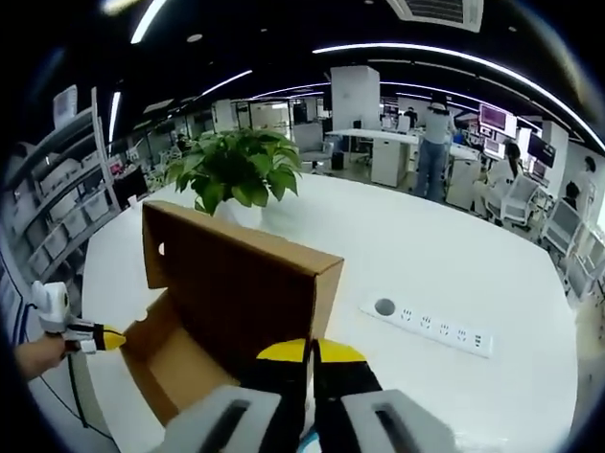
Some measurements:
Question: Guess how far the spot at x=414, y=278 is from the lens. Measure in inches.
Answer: About 15.3 in from the camera.

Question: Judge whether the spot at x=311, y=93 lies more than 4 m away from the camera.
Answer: Yes.

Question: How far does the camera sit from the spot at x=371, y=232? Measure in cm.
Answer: 55.1 cm, roughly.

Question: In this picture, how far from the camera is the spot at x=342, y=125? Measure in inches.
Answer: 186.3 in.

